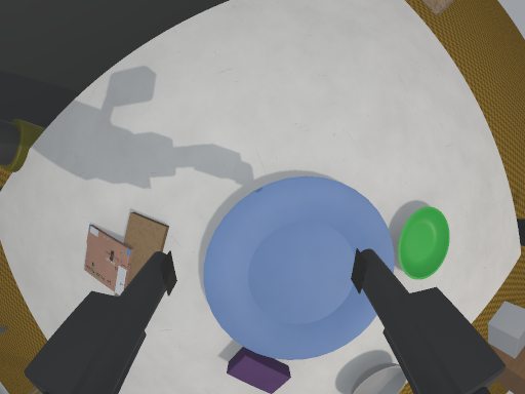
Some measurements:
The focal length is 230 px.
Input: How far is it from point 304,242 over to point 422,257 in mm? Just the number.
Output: 167
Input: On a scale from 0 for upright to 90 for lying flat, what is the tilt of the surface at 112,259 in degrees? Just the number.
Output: 80
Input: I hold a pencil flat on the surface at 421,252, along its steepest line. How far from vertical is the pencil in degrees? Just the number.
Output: 90
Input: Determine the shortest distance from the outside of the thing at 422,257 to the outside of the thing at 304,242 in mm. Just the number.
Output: 6
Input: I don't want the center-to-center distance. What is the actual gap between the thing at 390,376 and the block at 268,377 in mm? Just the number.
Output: 94
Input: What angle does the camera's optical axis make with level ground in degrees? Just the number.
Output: 88
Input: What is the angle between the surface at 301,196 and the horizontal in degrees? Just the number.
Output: 14
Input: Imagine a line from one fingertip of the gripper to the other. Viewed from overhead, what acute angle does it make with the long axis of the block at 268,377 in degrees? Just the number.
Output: 37
